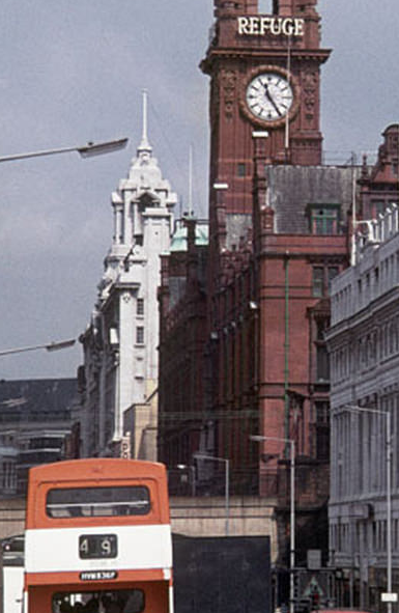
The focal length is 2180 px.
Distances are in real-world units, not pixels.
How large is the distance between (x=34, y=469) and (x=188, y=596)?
22.5m

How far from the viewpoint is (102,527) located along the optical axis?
1469 inches

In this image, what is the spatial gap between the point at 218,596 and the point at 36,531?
72.8 ft

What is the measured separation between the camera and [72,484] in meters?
37.3

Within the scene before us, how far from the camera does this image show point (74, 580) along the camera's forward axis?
3727cm

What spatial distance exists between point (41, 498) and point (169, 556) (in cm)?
239

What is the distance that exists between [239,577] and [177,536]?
6.92 ft

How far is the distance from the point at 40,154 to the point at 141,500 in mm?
12057

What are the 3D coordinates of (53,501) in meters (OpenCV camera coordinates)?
(-2.48, 3.30, 37.22)

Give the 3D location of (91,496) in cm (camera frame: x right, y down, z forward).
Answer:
(-183, 322, 3720)

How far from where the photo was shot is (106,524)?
37289 millimetres

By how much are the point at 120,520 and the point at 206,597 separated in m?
22.0

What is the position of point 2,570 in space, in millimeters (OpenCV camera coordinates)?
(-4678, 6285, 52284)

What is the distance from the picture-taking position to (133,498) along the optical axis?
37326 millimetres

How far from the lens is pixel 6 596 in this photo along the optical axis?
168 ft

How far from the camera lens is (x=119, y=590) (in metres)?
37.5

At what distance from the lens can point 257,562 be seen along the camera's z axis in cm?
5884

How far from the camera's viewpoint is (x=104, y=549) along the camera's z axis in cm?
3724
